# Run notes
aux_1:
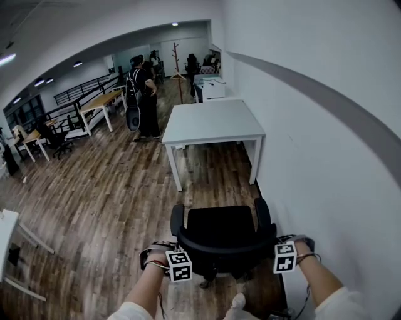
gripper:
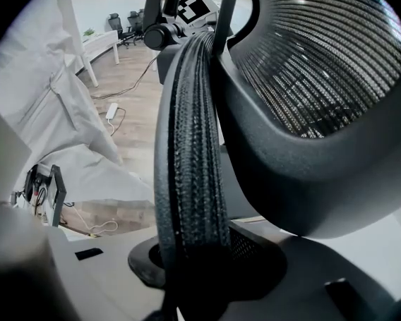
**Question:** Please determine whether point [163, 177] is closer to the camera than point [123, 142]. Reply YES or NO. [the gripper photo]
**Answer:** YES

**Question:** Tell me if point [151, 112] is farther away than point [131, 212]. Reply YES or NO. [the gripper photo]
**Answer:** YES

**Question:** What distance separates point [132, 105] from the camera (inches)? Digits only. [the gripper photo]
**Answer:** 44.3

